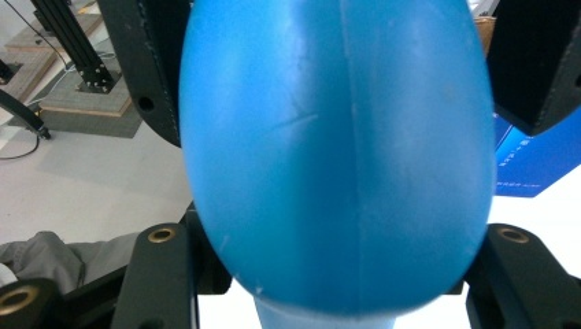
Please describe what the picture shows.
A large, smooth, rounded blue object is positioned between black gripper parts above a white surface, with a blue box to the right and a pale floor to the left.

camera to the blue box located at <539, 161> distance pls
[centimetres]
29.7

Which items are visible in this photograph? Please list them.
Rounded blue object, black gripper parts, blue box, white surface, grey fabric, floor

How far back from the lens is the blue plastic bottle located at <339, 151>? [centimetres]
5.0

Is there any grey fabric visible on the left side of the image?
Yes, there is.

